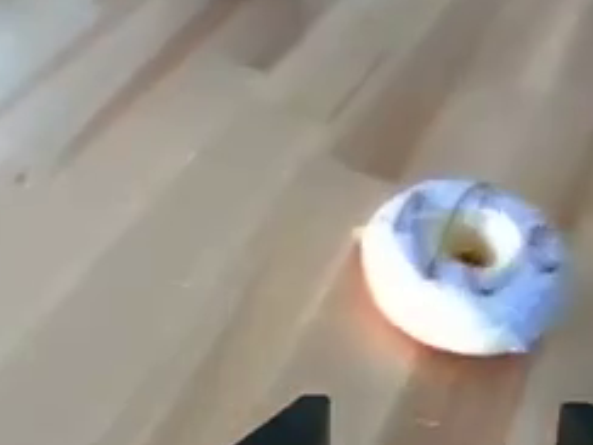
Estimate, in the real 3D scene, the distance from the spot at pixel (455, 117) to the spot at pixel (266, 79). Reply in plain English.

It comes to 10.6cm.

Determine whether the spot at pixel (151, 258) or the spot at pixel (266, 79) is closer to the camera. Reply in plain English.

The spot at pixel (151, 258) sits closer.

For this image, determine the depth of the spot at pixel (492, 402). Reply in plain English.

Around 30.4cm.

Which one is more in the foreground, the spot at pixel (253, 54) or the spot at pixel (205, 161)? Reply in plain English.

The spot at pixel (205, 161) is nearer.

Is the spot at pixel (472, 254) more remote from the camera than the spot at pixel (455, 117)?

No

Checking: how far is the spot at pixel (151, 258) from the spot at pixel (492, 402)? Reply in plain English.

About 15.6cm apart.

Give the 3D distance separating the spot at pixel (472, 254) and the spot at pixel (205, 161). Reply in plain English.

14.1cm

